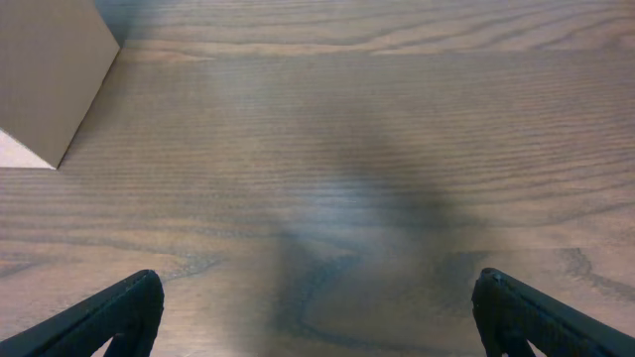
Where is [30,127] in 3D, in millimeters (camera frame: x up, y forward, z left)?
(32, 207, 185)

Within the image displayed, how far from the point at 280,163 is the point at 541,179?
0.587 ft

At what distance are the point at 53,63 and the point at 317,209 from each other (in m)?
0.211

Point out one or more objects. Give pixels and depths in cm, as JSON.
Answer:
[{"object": "box", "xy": [50, 68], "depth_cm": 22.0}]

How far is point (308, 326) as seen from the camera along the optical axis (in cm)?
17.3

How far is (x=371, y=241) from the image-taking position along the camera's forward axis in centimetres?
19.7

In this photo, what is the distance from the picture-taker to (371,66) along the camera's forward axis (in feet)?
0.902

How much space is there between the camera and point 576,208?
8.10 inches

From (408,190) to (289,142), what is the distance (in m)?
0.091

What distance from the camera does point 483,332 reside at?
89mm

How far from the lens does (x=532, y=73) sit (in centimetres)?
26.8

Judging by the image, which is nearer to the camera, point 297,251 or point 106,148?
point 297,251

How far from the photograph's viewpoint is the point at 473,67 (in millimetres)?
273

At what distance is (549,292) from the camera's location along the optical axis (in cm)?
18.0

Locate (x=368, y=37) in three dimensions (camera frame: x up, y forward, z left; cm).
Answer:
(12.9, 29.6, -5.0)

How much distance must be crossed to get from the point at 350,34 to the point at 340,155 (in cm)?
13.7

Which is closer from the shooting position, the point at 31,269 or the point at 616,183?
the point at 31,269

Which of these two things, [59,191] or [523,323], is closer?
[523,323]
